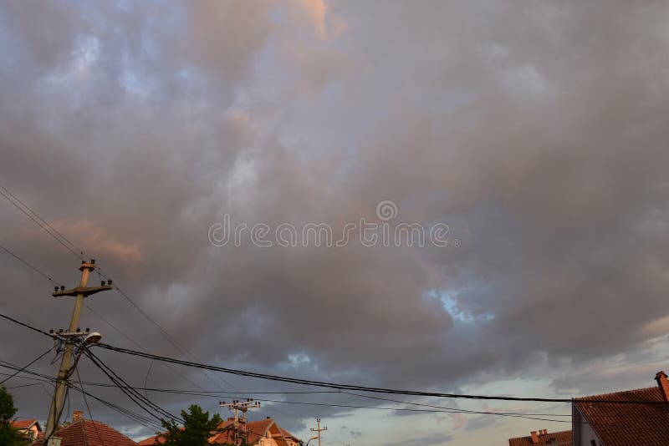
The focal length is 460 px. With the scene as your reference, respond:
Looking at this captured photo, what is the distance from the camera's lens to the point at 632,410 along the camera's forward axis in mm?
37906

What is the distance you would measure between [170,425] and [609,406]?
117 ft

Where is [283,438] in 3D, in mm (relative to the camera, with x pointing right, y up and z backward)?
(-6864, -29330, -62562)

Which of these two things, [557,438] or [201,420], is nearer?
[201,420]

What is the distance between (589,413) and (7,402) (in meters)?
42.5

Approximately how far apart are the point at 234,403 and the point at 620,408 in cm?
3430

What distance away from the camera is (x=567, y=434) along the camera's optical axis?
7588 centimetres

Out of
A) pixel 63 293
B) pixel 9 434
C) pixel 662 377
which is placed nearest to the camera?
pixel 63 293

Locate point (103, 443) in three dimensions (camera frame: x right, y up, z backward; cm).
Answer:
(-1631, -1555, -3253)

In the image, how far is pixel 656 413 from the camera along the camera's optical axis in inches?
1455

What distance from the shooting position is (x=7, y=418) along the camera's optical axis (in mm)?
26031

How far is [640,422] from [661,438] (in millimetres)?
2061

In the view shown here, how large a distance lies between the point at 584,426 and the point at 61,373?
42.2 m

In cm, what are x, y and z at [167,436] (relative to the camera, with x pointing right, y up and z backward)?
(-898, -1150, -2481)

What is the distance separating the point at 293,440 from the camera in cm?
6719

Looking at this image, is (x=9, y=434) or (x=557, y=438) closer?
(x=9, y=434)

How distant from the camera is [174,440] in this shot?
24156mm

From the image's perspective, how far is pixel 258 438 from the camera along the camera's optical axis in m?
57.1

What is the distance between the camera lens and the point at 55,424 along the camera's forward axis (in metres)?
15.2

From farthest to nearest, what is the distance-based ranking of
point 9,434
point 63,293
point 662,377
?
1. point 662,377
2. point 9,434
3. point 63,293

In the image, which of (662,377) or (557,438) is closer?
(662,377)

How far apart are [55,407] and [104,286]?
439 centimetres

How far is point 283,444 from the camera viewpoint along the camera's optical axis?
62938mm
